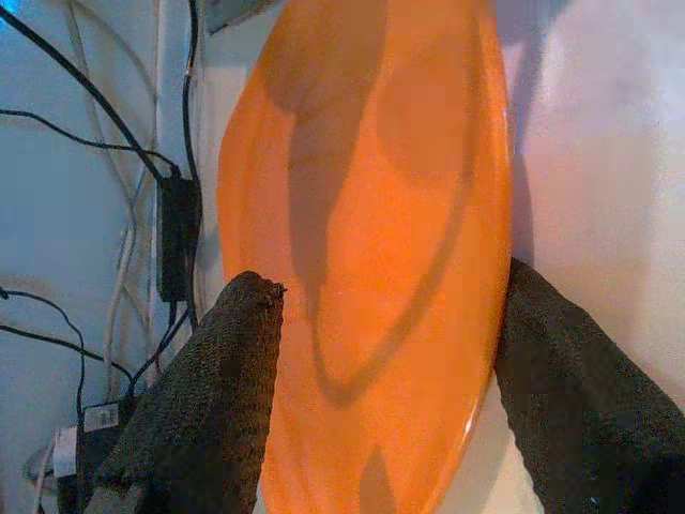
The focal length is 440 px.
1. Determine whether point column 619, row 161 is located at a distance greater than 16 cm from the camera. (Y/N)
N
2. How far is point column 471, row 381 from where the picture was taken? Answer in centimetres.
9.3 cm
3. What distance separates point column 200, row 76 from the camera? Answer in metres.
0.421 m
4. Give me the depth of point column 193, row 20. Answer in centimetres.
43.1 cm
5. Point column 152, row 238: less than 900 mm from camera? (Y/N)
Y
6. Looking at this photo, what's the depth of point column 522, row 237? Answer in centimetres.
9.6 cm
